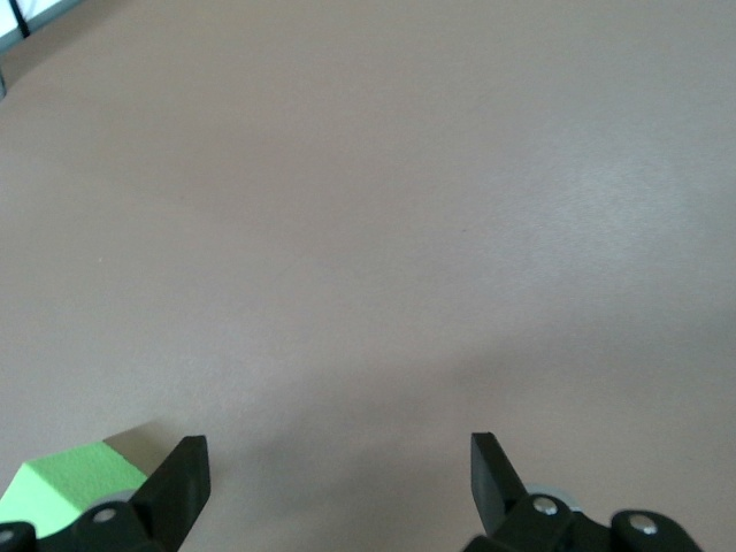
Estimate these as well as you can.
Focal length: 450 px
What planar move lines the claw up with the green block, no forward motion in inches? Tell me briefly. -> 6.7 inches to the left and 2.8 inches down.
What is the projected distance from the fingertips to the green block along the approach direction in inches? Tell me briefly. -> 3.3 inches ahead.
